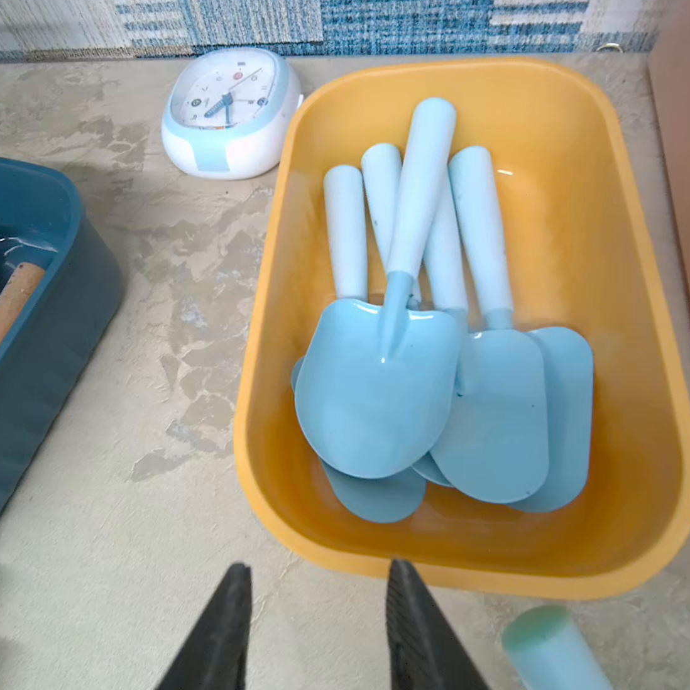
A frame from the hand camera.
For a student exercise: find the displacement, in the gripper frame, from the fingertips to the yellow tub at (536, 113). Answer: 0.12m to the right, 0.09m up, 0.21m forward.
How far left or right, up or down, and forward or back must the fingertips move to reach the pale blue shovel handle at (381, 160)? Answer: 0.04m to the right, 0.07m up, 0.22m forward.
